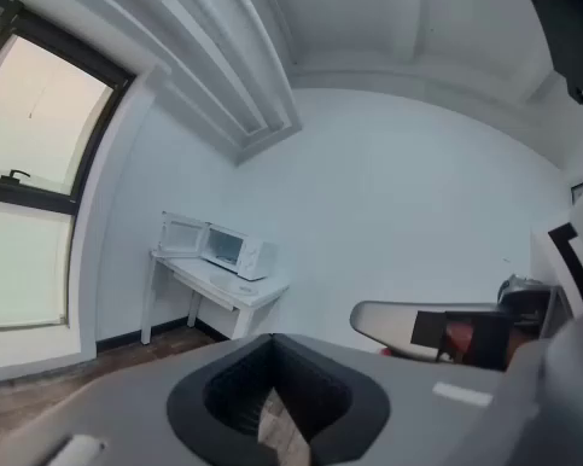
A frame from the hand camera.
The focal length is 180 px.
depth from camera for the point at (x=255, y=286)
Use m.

Roughly 0.920 m.

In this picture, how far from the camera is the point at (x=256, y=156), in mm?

I'd say 1501 mm.

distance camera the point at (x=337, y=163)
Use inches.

Its depth is about 50.9 in.

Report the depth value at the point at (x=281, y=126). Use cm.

Somewhere near 146.7 cm.

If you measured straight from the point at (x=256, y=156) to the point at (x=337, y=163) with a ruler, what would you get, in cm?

About 68.2 cm apart.

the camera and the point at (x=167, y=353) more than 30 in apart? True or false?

true

